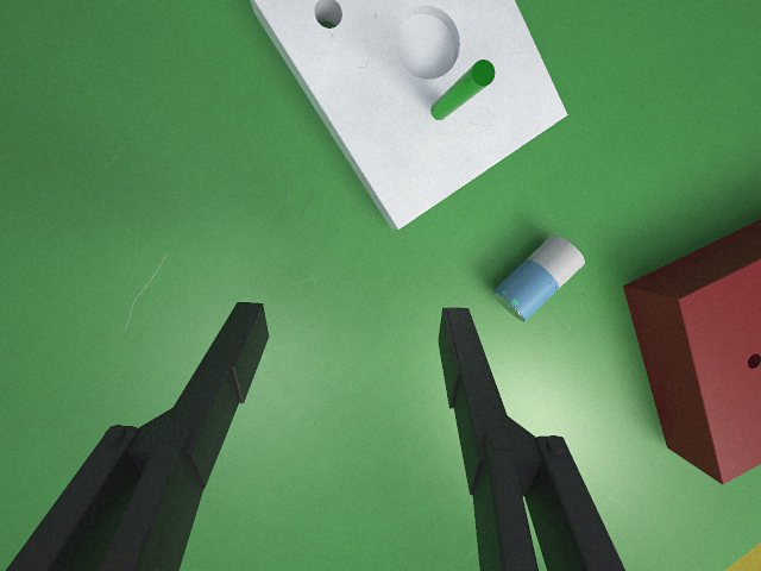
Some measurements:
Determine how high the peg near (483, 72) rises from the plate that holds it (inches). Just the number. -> 2.1
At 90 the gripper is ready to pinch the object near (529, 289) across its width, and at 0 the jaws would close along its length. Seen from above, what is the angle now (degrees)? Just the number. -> 45
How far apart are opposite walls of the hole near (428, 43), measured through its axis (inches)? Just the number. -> 1.3
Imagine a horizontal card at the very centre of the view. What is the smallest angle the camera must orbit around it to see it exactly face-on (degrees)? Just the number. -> 14
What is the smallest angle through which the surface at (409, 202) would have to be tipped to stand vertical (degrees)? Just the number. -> 90
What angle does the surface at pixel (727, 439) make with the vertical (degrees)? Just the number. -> 90
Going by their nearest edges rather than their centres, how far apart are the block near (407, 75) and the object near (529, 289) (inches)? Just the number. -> 2.3
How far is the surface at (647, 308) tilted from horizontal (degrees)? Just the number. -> 90
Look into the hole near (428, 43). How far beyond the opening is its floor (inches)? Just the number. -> 0.3
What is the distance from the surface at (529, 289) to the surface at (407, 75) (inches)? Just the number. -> 5.3
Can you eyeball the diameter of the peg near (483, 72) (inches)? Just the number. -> 0.4
